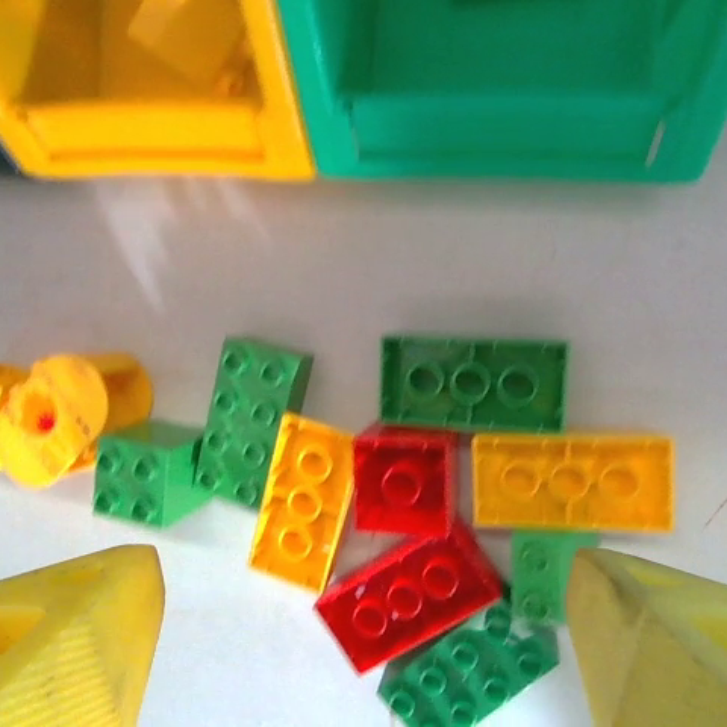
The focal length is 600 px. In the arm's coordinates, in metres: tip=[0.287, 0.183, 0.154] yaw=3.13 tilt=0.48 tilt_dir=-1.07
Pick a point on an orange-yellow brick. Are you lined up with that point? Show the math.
Orange-yellow brick: pixel (536, 480)
Spot straight below the gripper: (441, 451)
Offset right in the picture ≈ 0.031 m
Offset up in the picture ≈ -0.013 m
Picture right, in the arm's axes = (cos(yaw), sin(yaw)) = (cos(3.13), sin(3.13)) = (-1.000, 0.012)
Picture up, in the arm's axes = (-sin(yaw), cos(yaw)) = (-0.012, -1.000)
Move = offset right * picture right + offset up * picture up = 0.031 * (-1.000, 0.012) + (-0.013) * (-0.012, -1.000) = (-0.031, 0.013) m
Target = tip + move = (0.287, 0.183) + (-0.031, 0.013) = (0.256, 0.196) m
Length of the move = sqrt((-0.031)^2 + 0.013^2) = 0.034 m
Lined up (within 0.02 m)? 0.034 >= 0.02, so no
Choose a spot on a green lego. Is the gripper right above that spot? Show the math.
Green lego: pixel (261, 379)
Spot straight below the gripper: (441, 451)
Offset right in the picture ≈ -0.070 m
Offset up in the picture ≈ 0.019 m
Picture right, in the arm's axes = (cos(yaw), sin(yaw)) = (cos(3.13), sin(3.13)) = (-1.000, 0.012)
Picture up, in the arm's axes = (-sin(yaw), cos(yaw)) = (-0.012, -1.000)
Move = offset right * picture right + offset up * picture up = -0.070 * (-1.000, 0.012) + 0.019 * (-0.012, -1.000) = (0.070, -0.020) m
Target = tip + move = (0.287, 0.183) + (0.070, -0.020) = (0.357, 0.163) m
Length of the move = sqrt(0.070^2 + (-0.020)^2) = 0.073 m
Lined up (within 0.02 m)? 0.073 >= 0.02, so no
